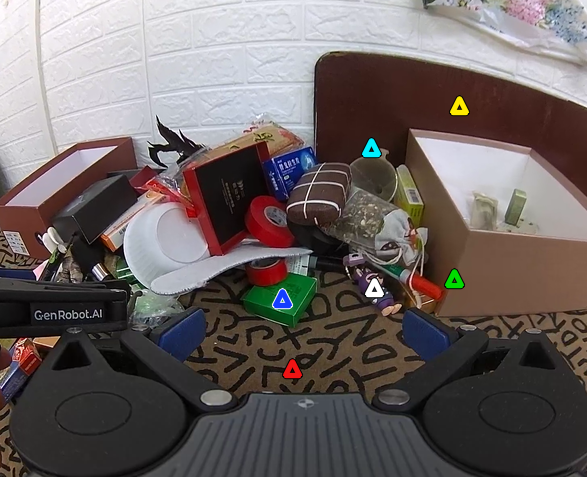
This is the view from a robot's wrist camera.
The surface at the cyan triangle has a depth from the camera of 49.3 cm.
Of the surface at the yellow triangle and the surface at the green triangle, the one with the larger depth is the surface at the yellow triangle.
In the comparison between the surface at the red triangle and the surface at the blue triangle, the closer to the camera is the surface at the red triangle.
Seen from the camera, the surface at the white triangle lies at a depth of 31.9 cm.
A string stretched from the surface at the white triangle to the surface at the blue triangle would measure 10.2 cm.
